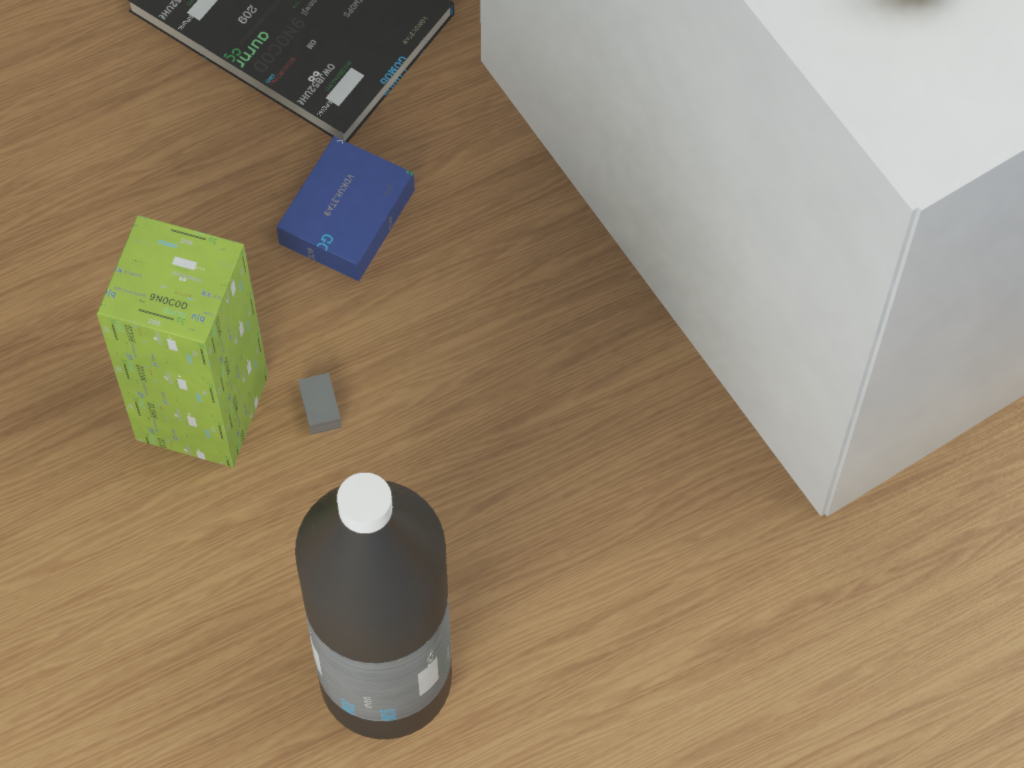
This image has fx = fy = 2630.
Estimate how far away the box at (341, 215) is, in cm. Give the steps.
Actual size ≈ 8.9 cm
Opposite edges: (314, 260), (377, 156)
Apparent size = √((377 − 314)² + (260 − 156)²) = 122 px
Depth = focal length × actual size ÷ apparent size = 2630 × 8.9 ÷ 122 = 191.9 cm
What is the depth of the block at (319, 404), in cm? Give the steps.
Actual size ≈ 4.0 cm
Opposite edges: (313, 376), (326, 430)
Apparent size = √((326 − 313)² + (430 − 376)²) = 56 px
Depth = focal length × actual size ÷ apparent size = 2630 × 4.0 ÷ 56 = 187.9 cm
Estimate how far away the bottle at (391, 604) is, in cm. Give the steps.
Actual size ≈ 8.6 cm
Opposite edges: (305, 610), (448, 601)
Apparent size = √((448 − 305)² + (610 − 601)²) = 143 px
Depth = focal length × actual size ÷ apparent size = 2630 × 8.6 ÷ 143 = 158.2 cm
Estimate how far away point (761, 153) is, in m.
1.54
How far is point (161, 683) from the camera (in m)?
1.74
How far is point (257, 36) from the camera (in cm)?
193.0
